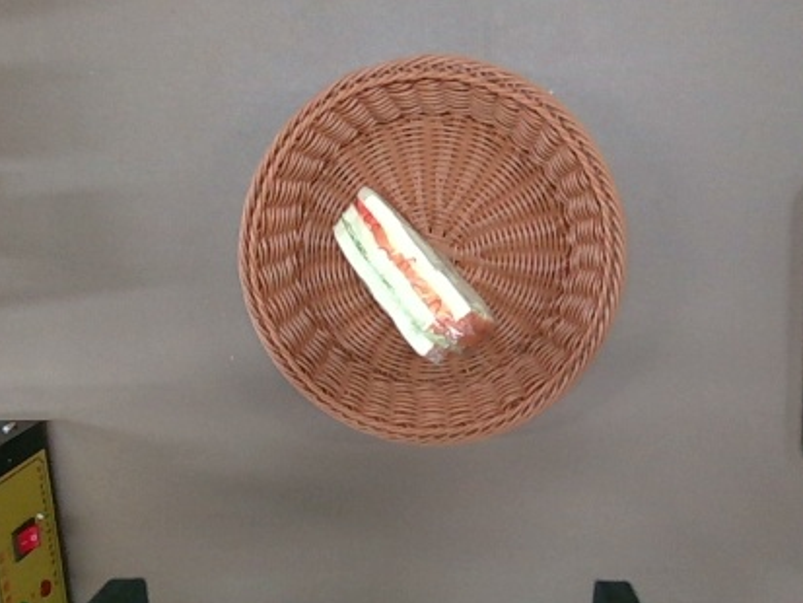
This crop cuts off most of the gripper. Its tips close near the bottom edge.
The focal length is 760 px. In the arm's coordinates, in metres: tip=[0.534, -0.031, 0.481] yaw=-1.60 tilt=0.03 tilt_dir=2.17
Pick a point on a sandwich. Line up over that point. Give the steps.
Sandwich: pixel (411, 271)
Where the gripper would land: (426, 330)
Error right in the image ~ -0.010 m
Error up in the image ~ 0.038 m
Image right, in the arm's axes = (cos(yaw), sin(yaw)) = (cos(-1.60), sin(-1.60)) = (-0.029, -1.000)
Image up, in the arm's axes = (-sin(yaw), cos(yaw)) = (1.000, -0.029)
Move = error right * image right + error up * image up = -0.010 * (-0.029, -1.000) + 0.038 * (1.000, -0.029) = (0.038, 0.009) m
Goal = tip + move = (0.534, -0.031) + (0.038, 0.009) = (0.572, -0.022) m
Length of the move = sqrt(0.038**2 + 0.009**2) = 0.039 m
Already lined up (within 0.02 m)? 0.039 >= 0.02, so no
